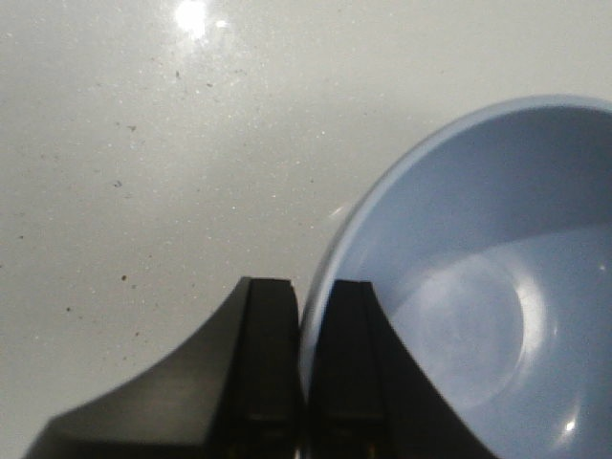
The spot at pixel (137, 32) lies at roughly 19.3 centimetres from the camera.
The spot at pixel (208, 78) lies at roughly 19.3 centimetres from the camera.
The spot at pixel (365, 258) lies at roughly 14.4 centimetres from the camera.
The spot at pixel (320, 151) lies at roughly 19.2 centimetres from the camera.
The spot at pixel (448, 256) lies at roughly 16.1 centimetres from the camera.
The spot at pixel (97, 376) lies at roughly 18.2 centimetres from the camera.
